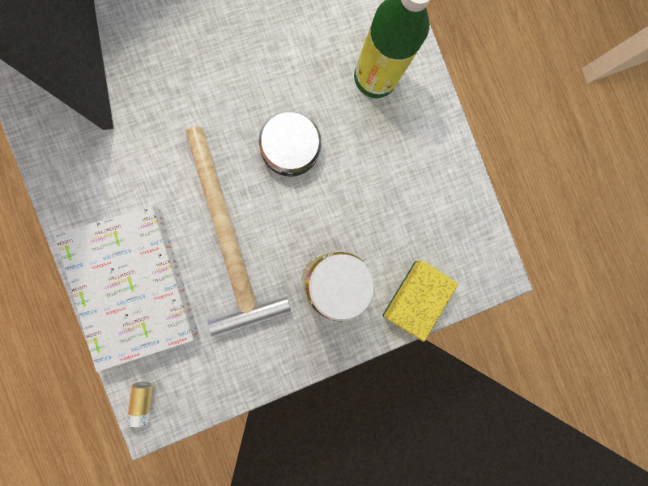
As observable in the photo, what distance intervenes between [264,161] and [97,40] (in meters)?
0.28

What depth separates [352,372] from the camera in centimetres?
129.2

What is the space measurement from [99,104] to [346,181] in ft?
1.12

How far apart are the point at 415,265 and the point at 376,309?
85 millimetres

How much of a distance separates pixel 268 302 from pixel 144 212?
0.20 meters

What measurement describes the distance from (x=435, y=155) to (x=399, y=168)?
0.192 feet

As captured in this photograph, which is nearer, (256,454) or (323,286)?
(323,286)

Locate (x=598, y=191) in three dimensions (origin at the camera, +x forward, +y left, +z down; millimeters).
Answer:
(1496, -1051, -197)

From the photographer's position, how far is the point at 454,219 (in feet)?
1.91

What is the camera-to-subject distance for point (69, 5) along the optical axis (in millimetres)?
463

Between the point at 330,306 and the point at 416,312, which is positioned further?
the point at 416,312

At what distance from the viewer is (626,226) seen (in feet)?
4.93

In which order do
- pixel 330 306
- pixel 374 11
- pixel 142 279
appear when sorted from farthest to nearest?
1. pixel 374 11
2. pixel 142 279
3. pixel 330 306

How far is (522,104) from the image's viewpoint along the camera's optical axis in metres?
1.48

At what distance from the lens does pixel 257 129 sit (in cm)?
55.9

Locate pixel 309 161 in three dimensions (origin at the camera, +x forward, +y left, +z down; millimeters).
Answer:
(529, 19, -110)

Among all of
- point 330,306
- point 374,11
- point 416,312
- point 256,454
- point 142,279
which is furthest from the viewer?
point 256,454

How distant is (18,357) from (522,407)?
4.876 ft

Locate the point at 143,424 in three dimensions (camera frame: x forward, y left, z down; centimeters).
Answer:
(51.1, 23.6, 23.8)

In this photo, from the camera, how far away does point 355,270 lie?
1.372ft

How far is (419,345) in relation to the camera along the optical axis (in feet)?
4.27

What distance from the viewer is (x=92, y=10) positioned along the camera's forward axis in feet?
1.74
